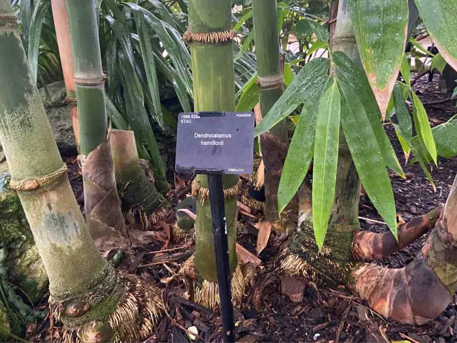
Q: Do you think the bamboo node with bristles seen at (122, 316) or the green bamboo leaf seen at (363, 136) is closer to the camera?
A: the green bamboo leaf
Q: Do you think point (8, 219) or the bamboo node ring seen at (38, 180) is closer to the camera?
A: the bamboo node ring seen at (38, 180)
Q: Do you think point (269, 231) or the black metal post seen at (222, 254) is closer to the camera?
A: the black metal post seen at (222, 254)
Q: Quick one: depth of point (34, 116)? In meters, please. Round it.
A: approx. 0.66 m
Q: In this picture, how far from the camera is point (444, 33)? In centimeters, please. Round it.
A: approx. 51 cm
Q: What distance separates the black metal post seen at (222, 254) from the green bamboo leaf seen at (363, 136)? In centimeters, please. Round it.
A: approx. 28 cm
